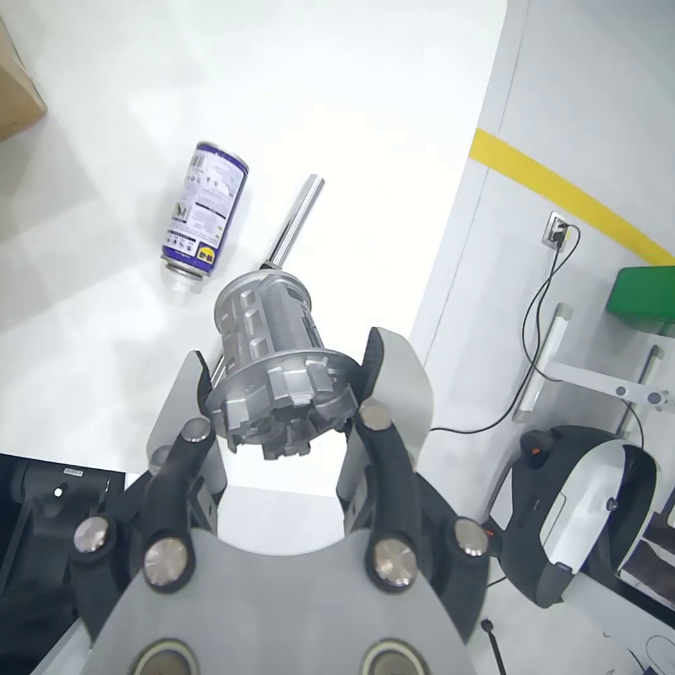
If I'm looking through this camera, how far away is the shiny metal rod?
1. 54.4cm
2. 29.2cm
2. 29.2cm

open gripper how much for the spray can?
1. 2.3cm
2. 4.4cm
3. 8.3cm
2. 4.4cm

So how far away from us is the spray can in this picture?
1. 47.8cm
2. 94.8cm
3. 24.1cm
3. 24.1cm

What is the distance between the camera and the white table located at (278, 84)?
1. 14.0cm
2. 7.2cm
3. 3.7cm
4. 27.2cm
4. 27.2cm

